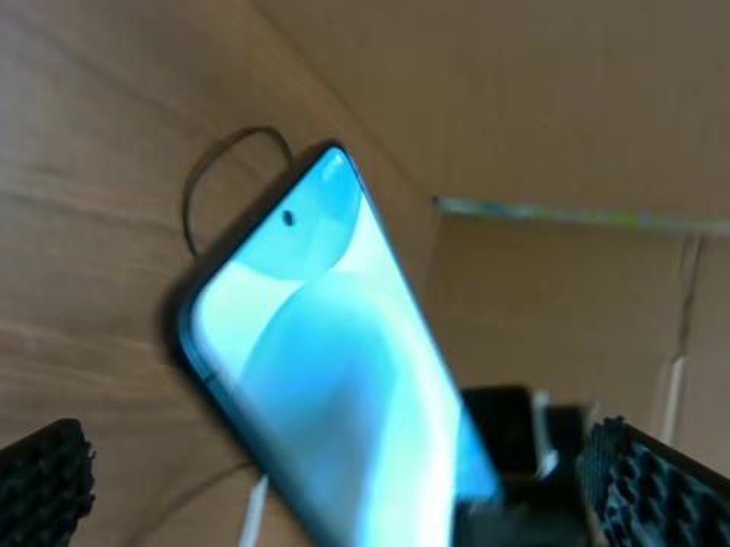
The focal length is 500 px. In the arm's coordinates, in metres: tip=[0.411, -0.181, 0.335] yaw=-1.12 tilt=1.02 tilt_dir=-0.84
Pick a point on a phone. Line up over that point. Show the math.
Phone: at (300, 341)
Spot straight below the gripper: (302, 440)
Offset right in the image ≈ 0.006 m
Offset up in the image ≈ 0.018 m
Image right, in the arm's axes = (cos(yaw), sin(yaw)) = (cos(-1.12), sin(-1.12)) = (0.436, -0.900)
Image up, in the arm's axes = (-sin(yaw), cos(yaw)) = (0.900, 0.436)
Move = offset right × image right + offset up × image up = 0.006 × (0.436, -0.900) + 0.018 × (0.900, 0.436) = (0.019, 0.002) m
New position = tip + move = (0.411, -0.181) + (0.019, 0.002) = (0.430, -0.179) m
Length of the move = √(0.019² + 0.002²) = 0.019 m
Lined up to begin with (within 0.02 m)? 0.019 < 0.02, so yes
